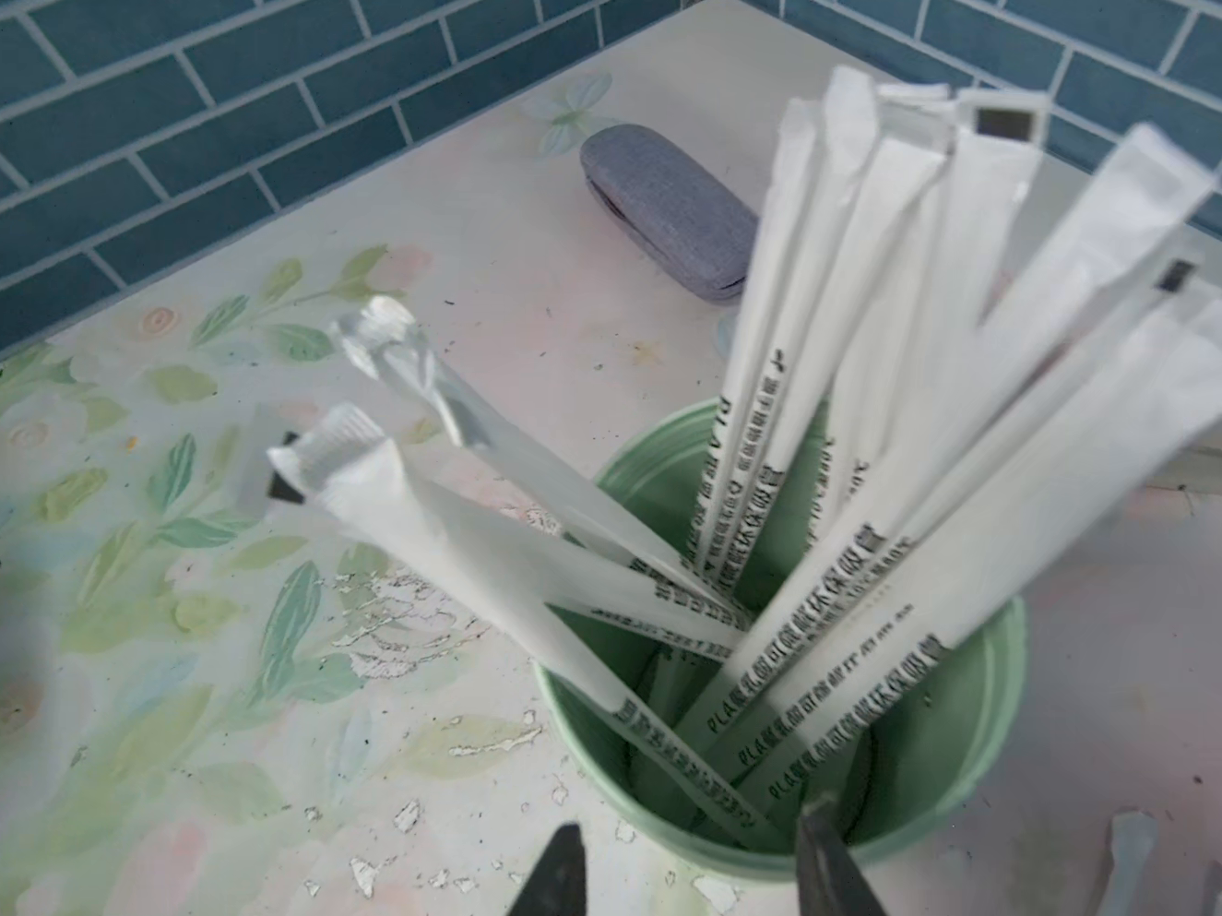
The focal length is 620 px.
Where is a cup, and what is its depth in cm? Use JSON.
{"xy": [994, 683], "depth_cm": 13.5}
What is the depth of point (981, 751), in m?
0.123
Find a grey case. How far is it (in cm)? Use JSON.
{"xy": [667, 202], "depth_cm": 39.3}
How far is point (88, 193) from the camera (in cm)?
42.9
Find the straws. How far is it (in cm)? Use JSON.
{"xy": [883, 348], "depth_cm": 13.9}
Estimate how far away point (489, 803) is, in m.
0.262
